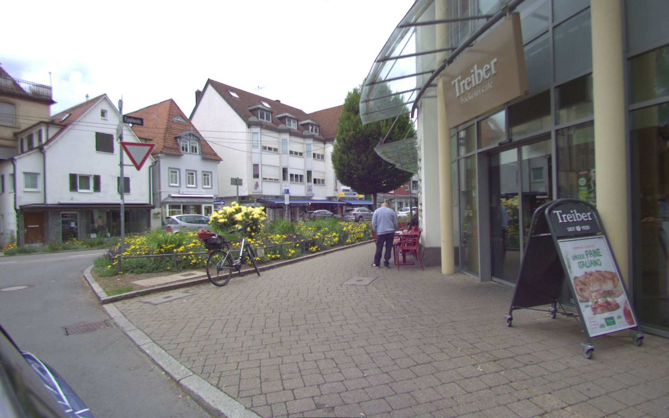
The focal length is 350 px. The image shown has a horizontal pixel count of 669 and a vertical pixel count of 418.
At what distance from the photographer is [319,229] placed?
14.3 metres

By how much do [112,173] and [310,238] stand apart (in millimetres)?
20183

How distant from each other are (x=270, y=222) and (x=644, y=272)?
1109cm

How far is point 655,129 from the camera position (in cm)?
363

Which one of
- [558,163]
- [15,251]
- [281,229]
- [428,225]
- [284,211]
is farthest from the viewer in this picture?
[284,211]

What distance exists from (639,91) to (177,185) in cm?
2991

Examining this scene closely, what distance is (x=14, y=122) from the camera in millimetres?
25466

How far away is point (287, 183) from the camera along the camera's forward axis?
3741cm

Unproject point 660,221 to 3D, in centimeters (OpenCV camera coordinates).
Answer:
(332, 13, 349)

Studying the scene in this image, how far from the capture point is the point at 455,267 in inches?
278

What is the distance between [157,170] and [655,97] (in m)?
29.8

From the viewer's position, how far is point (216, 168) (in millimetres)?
31995

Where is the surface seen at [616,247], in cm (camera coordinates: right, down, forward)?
(285, 38, 346)

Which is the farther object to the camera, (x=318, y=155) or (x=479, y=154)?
(x=318, y=155)

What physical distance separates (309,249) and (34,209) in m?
19.4

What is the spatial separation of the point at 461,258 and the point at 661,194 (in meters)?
3.80

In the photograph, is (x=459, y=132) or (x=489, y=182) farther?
(x=459, y=132)

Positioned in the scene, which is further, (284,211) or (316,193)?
(316,193)

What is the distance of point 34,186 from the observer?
21706 millimetres

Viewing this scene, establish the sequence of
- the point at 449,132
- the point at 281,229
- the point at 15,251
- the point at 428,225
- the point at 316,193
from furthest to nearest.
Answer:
the point at 316,193
the point at 15,251
the point at 281,229
the point at 428,225
the point at 449,132

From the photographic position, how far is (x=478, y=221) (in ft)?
23.0

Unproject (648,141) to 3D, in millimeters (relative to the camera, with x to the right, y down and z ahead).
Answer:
(3417, -689, 3720)

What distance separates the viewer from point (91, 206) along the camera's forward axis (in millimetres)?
23639
